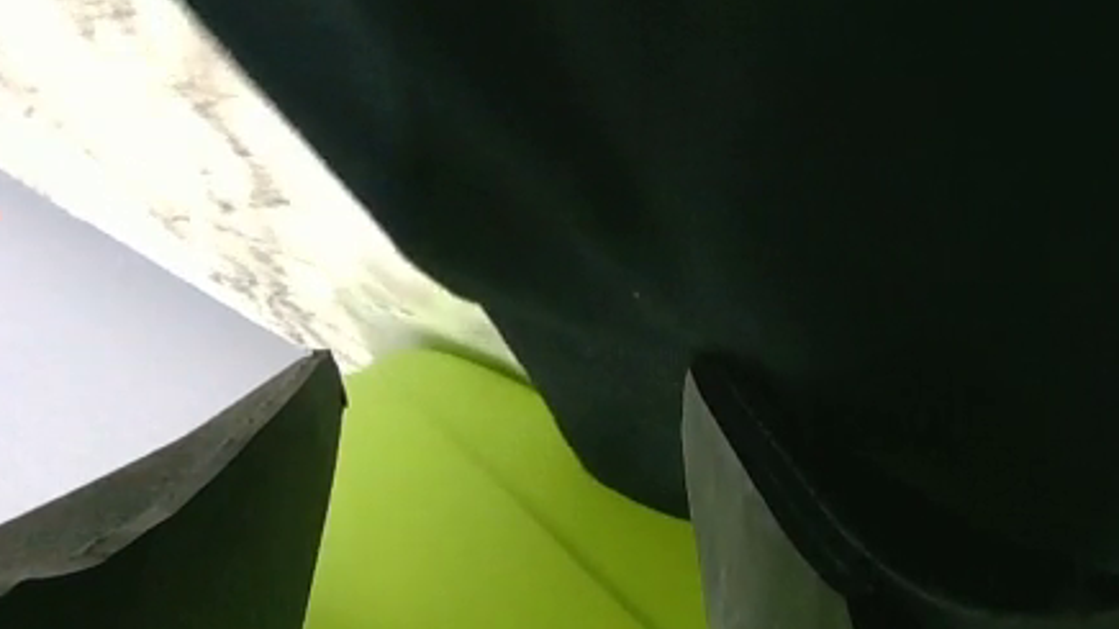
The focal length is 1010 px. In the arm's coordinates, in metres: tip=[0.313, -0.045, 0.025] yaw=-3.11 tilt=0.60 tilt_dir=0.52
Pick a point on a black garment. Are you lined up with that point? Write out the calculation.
Black garment: pixel (1009, 242)
Spot straight below the gripper: (572, 300)
Offset right in the image ≈ 0.044 m
Offset up in the image ≈ 0.062 m
Image right, in the arm's axes = (cos(yaw), sin(yaw)) = (cos(-3.11), sin(-3.11)) = (-1.000, -0.032)
Image up, in the arm's axes = (-sin(yaw), cos(yaw)) = (0.032, -1.000)
Move = offset right * image right + offset up * image up = 0.044 * (-1.000, -0.032) + 0.062 * (0.032, -1.000) = (-0.042, -0.063) m
Target = tip + move = (0.313, -0.045) + (-0.042, -0.063) = (0.271, -0.108) m
Length of the move = sqrt((-0.042)^2 + (-0.063)^2) = 0.076 m
Lined up (within 0.02 m)? 0.076 >= 0.02, so no
